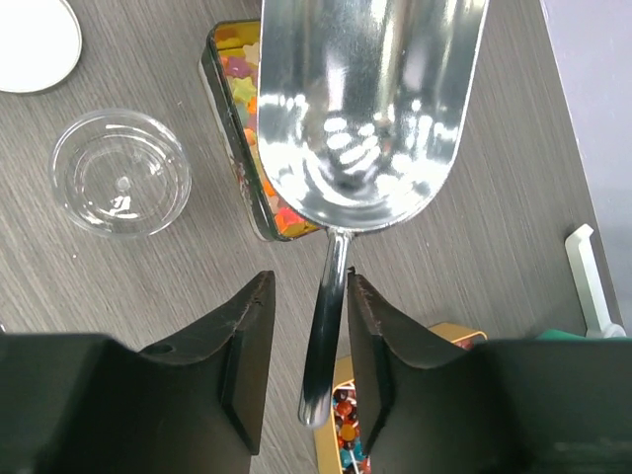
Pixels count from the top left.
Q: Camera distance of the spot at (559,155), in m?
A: Approx. 0.546 metres
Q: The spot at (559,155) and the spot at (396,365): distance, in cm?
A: Approx. 60.5 centimetres
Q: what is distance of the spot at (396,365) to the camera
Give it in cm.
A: Approx. 6.0 centimetres
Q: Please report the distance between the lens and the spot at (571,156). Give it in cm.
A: Approx. 55.8 centimetres
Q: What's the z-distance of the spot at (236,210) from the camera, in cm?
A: Approx. 33.6 centimetres
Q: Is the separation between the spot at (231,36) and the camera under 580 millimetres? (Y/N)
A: Y
